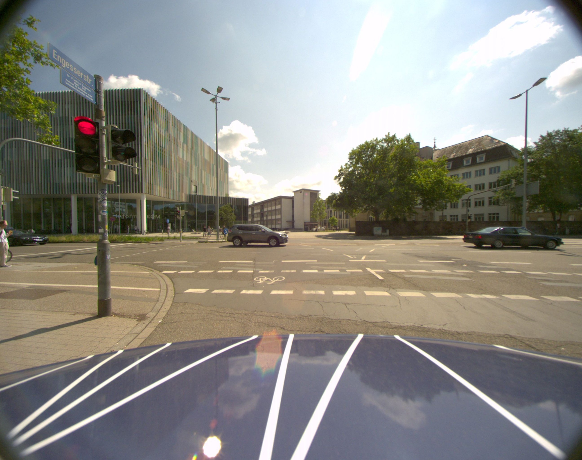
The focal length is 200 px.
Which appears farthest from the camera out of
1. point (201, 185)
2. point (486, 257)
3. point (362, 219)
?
point (201, 185)

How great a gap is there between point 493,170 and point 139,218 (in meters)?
78.9

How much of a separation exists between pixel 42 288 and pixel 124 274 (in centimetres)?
208

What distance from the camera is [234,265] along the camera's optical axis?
28.5 ft

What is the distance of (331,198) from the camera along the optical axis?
35236 millimetres

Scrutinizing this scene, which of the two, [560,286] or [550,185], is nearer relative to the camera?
[560,286]

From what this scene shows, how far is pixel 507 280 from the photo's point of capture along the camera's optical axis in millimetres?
6552

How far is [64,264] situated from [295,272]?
11.1 m

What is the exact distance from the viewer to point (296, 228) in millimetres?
65143

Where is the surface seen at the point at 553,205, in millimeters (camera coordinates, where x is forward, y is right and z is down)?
(34804, 44487, -4543)

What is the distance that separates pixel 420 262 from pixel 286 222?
190 ft

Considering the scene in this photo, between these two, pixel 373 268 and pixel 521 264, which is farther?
pixel 521 264

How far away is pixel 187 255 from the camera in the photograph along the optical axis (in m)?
12.0

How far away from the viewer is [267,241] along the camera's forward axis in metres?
14.8

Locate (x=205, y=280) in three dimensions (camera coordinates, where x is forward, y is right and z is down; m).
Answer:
(6.46, -2.73, 1.51)

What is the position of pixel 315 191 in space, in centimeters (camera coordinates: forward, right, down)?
(6399, 735, -1274)

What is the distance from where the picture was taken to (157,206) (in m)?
50.4

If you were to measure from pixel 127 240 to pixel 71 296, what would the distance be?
17.9m

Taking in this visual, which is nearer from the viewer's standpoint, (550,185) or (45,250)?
(45,250)

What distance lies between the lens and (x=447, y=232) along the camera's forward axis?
32.5 metres

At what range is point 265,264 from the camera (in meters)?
8.92

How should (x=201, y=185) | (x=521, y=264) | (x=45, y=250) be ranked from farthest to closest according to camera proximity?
(x=201, y=185), (x=45, y=250), (x=521, y=264)

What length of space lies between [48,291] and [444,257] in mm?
16227
